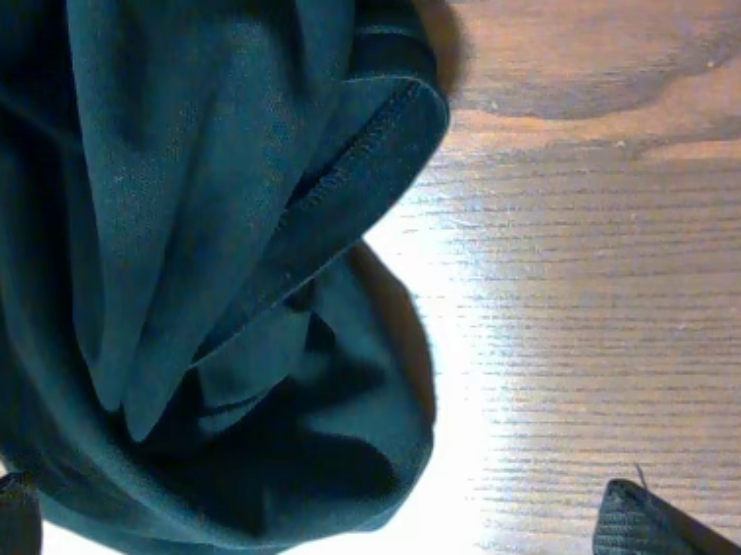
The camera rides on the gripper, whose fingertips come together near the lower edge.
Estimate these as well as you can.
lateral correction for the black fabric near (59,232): Left.
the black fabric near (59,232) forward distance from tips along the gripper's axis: 107 millimeters.
